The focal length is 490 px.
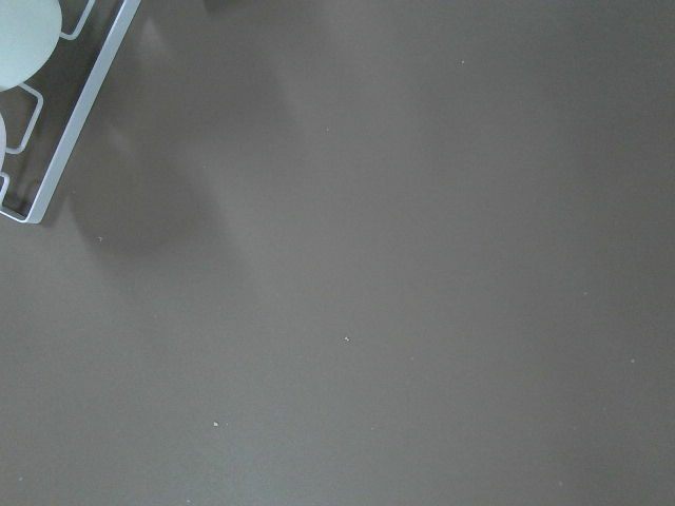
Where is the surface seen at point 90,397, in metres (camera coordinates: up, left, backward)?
(-0.100, 0.174, -0.343)

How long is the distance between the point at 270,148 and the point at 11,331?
8.89 inches

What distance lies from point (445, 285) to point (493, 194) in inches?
2.64

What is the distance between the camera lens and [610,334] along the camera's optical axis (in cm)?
31.9

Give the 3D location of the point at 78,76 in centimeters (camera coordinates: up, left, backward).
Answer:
(12.3, 17.8, -33.5)

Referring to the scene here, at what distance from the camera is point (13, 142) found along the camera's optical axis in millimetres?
335

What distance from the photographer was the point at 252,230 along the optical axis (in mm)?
333

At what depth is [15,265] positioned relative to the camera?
34.6cm

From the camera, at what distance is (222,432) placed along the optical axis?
338mm

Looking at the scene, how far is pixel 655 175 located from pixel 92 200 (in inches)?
14.82

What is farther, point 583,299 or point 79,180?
point 79,180

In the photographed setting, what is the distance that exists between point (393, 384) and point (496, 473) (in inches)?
3.53

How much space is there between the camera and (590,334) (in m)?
0.320

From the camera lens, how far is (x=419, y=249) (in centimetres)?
32.6

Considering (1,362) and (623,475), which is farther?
(1,362)

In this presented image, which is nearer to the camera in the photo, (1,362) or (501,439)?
(501,439)

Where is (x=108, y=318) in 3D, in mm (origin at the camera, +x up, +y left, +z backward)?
(-44, 160, -342)

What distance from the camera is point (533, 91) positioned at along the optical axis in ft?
1.047

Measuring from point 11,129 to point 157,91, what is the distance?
104 mm

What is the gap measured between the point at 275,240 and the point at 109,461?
0.195 m

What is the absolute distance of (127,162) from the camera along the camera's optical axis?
1.111 feet
